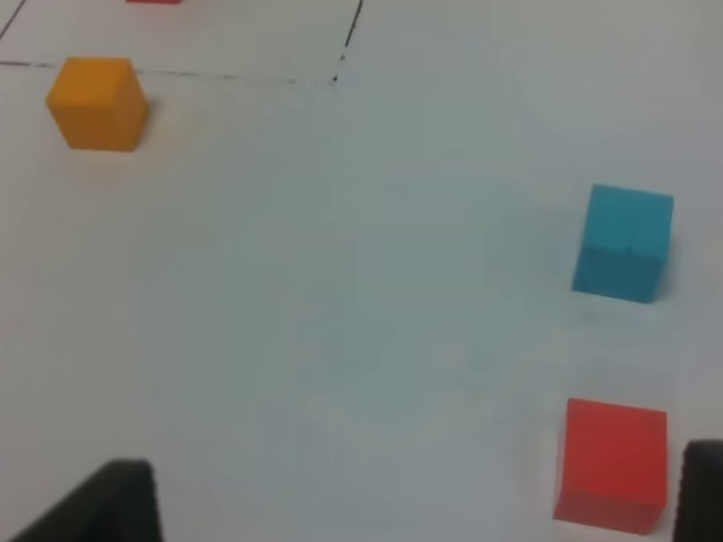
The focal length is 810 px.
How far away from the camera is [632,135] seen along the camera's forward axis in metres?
0.478

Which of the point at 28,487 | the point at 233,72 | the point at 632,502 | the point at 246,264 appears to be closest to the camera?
the point at 632,502

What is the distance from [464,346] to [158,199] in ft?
0.645

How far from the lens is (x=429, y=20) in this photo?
21.82 inches

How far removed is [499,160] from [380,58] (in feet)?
0.388

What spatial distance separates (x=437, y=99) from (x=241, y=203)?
0.463 ft

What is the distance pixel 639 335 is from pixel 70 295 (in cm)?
29.0

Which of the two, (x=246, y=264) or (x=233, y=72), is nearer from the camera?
(x=246, y=264)

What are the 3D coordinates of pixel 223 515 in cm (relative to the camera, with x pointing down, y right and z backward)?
(10.6, -5.9, -35.3)

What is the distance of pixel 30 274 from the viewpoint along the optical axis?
44.1 cm

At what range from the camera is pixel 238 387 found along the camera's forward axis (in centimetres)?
39.1

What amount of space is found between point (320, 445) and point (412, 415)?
1.76 inches

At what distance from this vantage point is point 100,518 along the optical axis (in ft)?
0.322

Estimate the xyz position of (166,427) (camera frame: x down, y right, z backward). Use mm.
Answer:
(73, -90, -381)

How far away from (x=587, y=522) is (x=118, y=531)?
0.908 feet

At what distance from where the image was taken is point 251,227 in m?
0.452

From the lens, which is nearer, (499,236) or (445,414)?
(445,414)

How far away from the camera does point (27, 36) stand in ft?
1.860

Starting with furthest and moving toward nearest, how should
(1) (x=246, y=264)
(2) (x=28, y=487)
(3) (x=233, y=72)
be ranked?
(3) (x=233, y=72), (1) (x=246, y=264), (2) (x=28, y=487)

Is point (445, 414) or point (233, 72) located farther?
point (233, 72)

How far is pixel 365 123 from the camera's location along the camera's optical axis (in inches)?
19.60

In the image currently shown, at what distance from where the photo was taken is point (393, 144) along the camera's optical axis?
1.592 feet

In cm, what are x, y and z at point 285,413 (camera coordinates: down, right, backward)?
(6.7, -3.6, -38.1)
